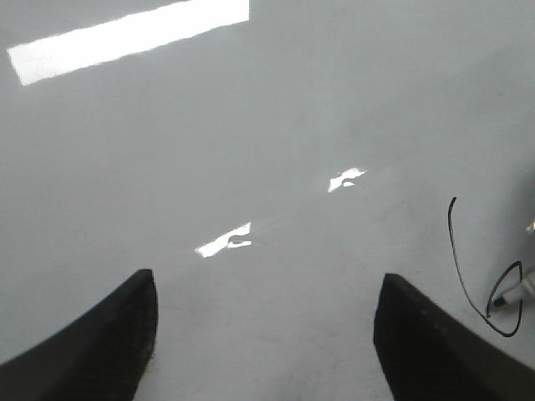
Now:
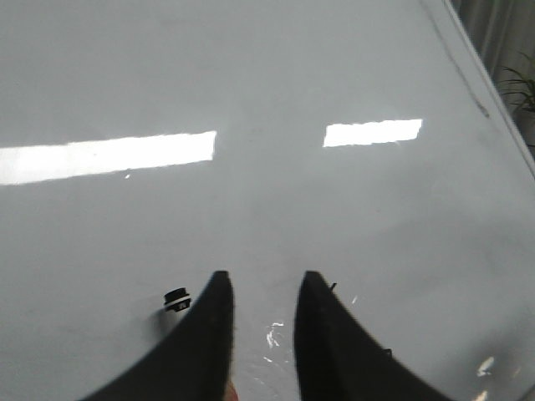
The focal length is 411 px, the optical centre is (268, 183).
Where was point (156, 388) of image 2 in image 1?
on the gripper
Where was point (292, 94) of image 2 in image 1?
out of view
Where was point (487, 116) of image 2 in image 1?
out of view
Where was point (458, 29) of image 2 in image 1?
out of view
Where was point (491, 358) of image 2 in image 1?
out of view
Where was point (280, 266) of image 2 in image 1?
[392, 191]
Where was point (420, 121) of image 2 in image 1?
out of view
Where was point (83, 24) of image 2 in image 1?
out of view
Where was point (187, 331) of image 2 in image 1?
on the gripper
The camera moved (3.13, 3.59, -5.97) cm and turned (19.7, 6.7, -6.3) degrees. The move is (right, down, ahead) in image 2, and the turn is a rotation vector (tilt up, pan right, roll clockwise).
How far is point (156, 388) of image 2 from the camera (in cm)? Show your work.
Same point in image 1: it moves with the camera, so can't triangulate
Estimated depth: about 6.2 cm
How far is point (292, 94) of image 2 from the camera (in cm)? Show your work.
Same point in image 1: out of view, so can't triangulate
Estimated depth: about 36.6 cm
